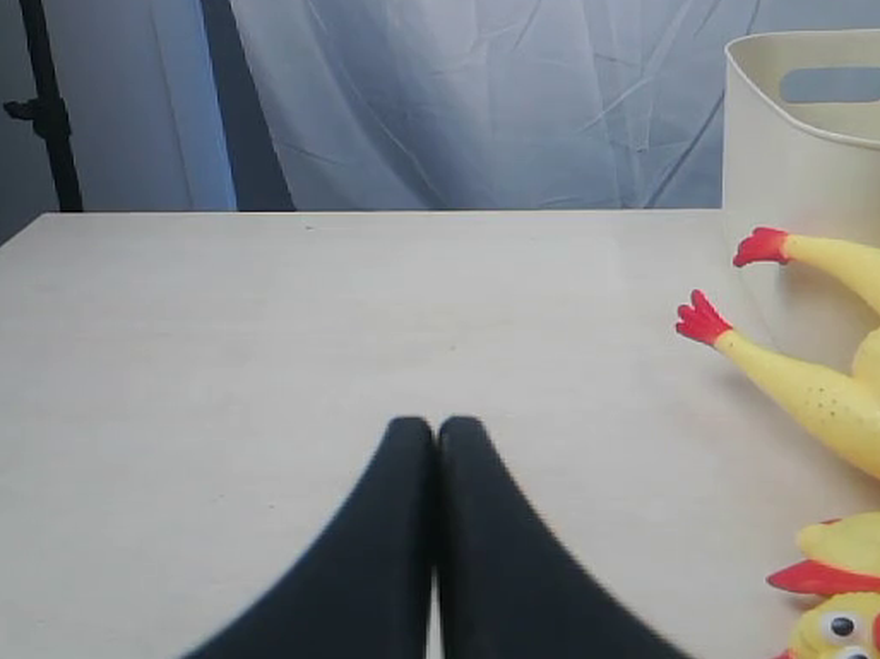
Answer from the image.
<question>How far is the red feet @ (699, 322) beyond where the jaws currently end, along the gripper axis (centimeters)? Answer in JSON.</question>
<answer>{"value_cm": 31.1}</answer>
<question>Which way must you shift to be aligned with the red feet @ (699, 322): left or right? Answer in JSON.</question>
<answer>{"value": "right"}</answer>
